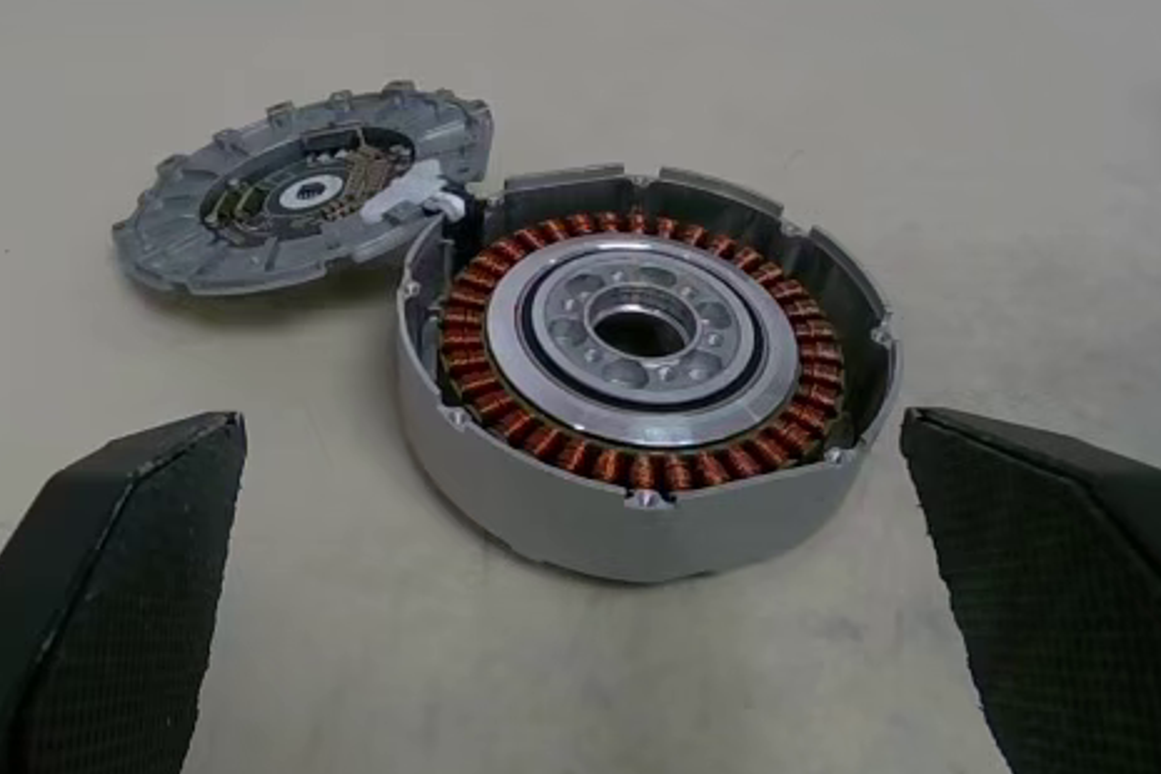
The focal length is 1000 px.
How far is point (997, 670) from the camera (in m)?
0.085
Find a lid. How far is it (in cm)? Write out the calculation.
Position in the image: (310, 188)
Edge pixels: (118, 251), (489, 127)
Apparent size = sqrt((489 - 118)^2 + (251 - 127)^2) = 391 px
Physical size ≈ 8.9 cm
Distance from the camera = focal length * physical size / apparent size = 1000 * 8.9 / 391 = 22.8 cm
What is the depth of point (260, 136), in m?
0.258
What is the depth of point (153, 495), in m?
0.077
